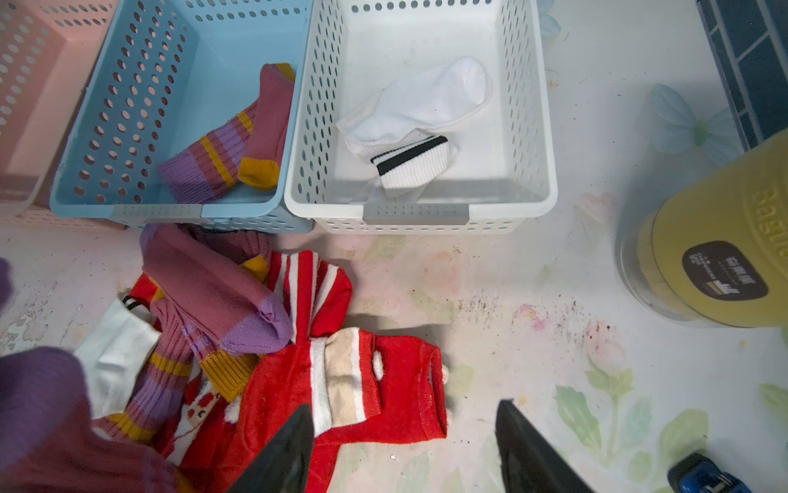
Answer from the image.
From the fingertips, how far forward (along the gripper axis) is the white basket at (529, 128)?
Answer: ~211 millimeters
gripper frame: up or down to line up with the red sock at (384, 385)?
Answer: down
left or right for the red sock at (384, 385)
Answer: left
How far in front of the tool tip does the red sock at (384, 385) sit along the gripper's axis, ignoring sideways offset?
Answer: ~116 millimeters
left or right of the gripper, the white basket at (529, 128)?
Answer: right
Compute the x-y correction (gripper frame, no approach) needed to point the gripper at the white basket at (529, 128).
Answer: right 117 millimeters, up 72 millimeters
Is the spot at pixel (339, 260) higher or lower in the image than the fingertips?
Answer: higher
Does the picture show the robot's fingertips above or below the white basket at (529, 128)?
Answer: below
